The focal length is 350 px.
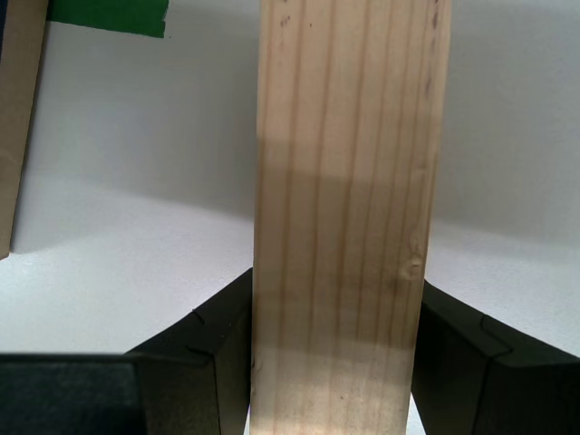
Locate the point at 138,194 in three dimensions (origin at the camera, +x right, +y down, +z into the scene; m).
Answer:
(-0.065, -0.010, 0.148)

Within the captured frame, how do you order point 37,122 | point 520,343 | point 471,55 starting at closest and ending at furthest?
point 520,343, point 471,55, point 37,122

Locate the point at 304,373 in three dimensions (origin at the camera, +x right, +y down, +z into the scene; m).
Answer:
(0.002, 0.035, 0.079)

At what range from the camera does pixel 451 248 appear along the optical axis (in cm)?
13.8

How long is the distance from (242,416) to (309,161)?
0.059 metres

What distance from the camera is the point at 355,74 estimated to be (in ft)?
0.225

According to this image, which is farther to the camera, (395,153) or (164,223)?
(164,223)

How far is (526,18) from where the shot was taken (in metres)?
0.122

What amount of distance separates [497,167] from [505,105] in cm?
2.2

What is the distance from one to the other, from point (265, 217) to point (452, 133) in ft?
0.304

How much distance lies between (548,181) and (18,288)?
22.9 centimetres

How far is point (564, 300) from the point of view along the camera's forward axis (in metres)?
0.137

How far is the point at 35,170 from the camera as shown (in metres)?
0.151

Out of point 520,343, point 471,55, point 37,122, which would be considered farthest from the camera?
point 37,122

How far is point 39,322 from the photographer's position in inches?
6.43

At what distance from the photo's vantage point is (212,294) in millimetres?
152

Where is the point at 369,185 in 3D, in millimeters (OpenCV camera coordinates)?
(15, -7, 71)

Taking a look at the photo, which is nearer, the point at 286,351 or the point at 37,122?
the point at 286,351

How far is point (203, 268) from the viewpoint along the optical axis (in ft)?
0.493

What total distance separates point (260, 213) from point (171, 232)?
0.088 m

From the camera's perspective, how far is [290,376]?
0.079 meters

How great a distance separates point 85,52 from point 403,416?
0.167 metres

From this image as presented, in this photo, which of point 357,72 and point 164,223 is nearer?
point 357,72
